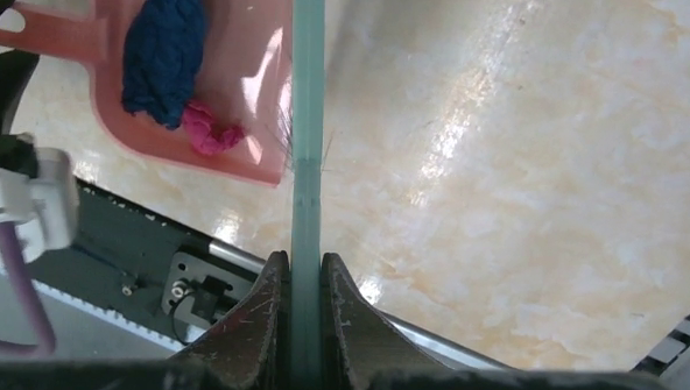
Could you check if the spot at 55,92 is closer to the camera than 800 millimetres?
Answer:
yes
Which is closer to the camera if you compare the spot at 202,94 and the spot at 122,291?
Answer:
spot at 202,94
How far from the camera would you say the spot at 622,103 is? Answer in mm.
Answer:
290
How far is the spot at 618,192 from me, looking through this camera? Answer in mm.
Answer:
314
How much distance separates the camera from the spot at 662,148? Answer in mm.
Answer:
297
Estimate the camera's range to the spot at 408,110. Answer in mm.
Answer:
312
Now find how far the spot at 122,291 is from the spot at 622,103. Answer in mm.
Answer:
391
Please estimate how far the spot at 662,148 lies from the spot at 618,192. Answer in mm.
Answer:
35
